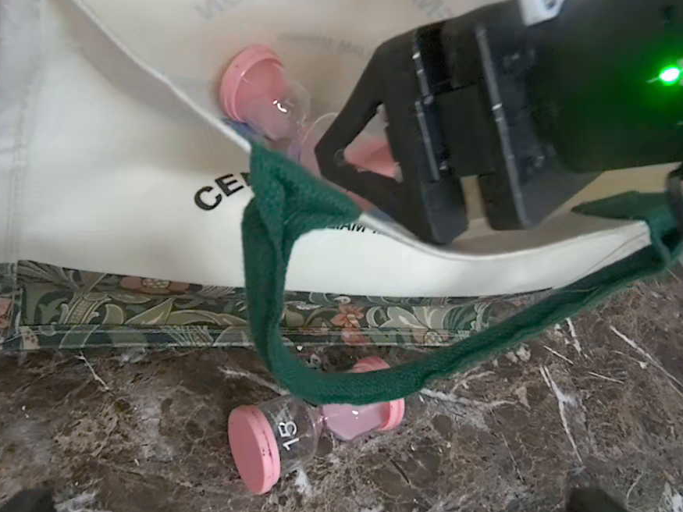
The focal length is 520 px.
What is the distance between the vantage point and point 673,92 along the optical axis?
147mm

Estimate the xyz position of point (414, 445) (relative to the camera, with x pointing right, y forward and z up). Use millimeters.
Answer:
(46, 360, -116)

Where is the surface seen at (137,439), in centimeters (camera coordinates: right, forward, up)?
(-11.0, 28.2, -9.2)

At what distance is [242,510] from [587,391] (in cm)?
31.1

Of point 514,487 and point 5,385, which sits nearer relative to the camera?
point 5,385

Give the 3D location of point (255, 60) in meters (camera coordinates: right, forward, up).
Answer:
(-0.050, 0.295, 0.106)

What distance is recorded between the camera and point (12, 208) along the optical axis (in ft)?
0.604

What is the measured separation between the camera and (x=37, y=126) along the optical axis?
6.18 inches

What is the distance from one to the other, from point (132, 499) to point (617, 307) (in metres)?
0.466

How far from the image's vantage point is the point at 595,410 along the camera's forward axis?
456mm

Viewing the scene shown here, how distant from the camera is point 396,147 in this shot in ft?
0.602

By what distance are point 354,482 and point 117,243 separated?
202mm

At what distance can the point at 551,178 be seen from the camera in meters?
0.182

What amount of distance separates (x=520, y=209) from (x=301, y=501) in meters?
0.215

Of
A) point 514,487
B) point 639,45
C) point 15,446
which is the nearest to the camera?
point 639,45

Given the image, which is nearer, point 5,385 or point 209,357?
point 5,385

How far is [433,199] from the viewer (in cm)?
18.4

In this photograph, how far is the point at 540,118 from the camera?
174mm

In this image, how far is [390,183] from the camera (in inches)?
8.09

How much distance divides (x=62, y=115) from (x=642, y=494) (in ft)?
1.564

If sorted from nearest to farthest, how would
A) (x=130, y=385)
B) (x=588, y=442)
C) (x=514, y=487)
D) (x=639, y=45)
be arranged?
(x=639, y=45)
(x=130, y=385)
(x=514, y=487)
(x=588, y=442)

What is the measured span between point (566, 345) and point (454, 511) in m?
0.192

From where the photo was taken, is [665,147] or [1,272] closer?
[665,147]
